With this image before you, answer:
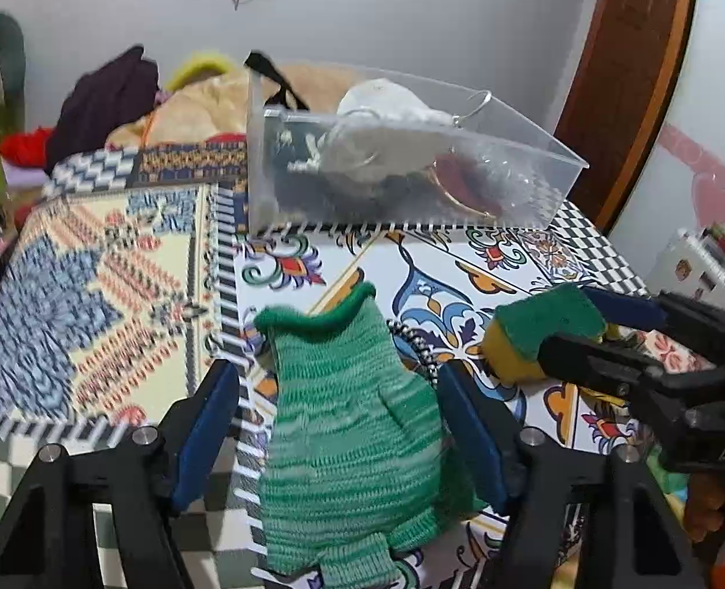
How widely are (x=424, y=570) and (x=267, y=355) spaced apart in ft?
0.362

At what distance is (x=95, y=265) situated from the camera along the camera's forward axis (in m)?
0.157

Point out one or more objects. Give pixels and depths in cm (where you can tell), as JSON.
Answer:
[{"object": "blanket", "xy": [200, 103], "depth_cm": 65.0}, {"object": "green knitted glove", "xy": [350, 432], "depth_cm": 11.0}, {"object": "patterned tablecloth", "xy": [106, 271], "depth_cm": 15.7}, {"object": "black-and-white cord", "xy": [422, 349]}]

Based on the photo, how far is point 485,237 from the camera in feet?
0.825

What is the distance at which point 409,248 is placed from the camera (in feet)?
0.731

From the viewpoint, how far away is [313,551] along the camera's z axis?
3.40 inches

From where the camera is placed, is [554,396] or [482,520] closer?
[482,520]

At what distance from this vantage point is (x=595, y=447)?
144 mm

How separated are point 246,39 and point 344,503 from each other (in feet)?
5.357

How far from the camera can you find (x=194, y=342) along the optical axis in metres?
0.145

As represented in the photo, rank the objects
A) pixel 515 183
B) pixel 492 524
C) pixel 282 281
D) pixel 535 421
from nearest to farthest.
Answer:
pixel 492 524 < pixel 535 421 < pixel 282 281 < pixel 515 183

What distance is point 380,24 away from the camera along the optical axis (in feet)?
4.221

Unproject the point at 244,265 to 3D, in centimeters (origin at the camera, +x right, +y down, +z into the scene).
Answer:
(-6.3, -1.5, 18.3)

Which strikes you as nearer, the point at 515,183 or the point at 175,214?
the point at 175,214

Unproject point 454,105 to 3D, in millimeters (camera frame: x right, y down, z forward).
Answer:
(102, -200, 334)

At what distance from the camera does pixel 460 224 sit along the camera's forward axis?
252 millimetres

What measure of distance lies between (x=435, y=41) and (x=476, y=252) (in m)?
1.729

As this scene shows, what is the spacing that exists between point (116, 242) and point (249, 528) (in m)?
0.172
